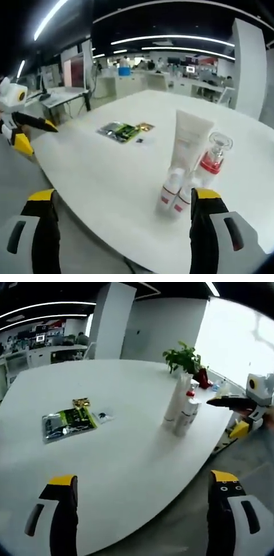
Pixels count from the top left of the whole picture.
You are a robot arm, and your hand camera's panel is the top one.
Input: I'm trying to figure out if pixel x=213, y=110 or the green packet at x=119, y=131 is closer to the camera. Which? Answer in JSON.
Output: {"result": "green packet at x=119, y=131"}
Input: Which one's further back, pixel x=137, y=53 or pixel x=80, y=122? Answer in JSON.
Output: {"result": "pixel x=137, y=53"}
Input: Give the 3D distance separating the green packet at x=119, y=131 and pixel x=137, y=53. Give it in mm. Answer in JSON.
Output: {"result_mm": 5156}
